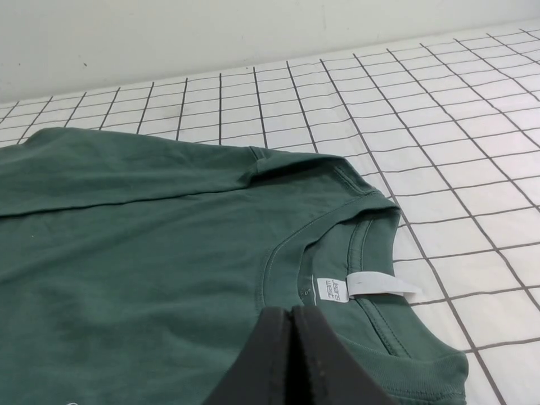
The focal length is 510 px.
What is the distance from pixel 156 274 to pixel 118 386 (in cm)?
9.0

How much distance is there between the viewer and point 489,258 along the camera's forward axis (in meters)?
0.323

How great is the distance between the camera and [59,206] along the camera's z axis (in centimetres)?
43.1

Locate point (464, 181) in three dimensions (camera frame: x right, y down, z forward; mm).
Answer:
(152, -16, 398)

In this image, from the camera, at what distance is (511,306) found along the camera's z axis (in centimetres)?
28.9

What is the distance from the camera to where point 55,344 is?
31.1 cm

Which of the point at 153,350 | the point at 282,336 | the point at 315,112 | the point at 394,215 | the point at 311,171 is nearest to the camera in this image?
the point at 282,336

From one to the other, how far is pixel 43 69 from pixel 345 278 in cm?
56.6

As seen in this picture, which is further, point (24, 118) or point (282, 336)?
point (24, 118)

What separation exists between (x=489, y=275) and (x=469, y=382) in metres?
0.081

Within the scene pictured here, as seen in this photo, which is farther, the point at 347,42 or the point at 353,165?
the point at 347,42

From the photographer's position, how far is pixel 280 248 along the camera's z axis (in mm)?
357

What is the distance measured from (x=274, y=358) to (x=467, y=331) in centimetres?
22.3

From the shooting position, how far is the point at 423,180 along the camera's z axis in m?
0.408

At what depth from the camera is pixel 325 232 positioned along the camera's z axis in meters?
0.364

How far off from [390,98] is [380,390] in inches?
19.66

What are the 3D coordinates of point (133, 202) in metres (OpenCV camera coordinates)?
(-0.117, 0.000, 0.436)

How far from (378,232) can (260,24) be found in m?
0.423

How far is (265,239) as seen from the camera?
370 millimetres

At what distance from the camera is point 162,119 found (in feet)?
1.917

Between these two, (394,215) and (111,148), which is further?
(111,148)

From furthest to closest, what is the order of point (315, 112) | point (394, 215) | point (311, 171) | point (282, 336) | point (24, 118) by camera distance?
point (24, 118), point (315, 112), point (311, 171), point (394, 215), point (282, 336)

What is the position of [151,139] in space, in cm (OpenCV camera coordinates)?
(-11.5, -6.1, 49.8)
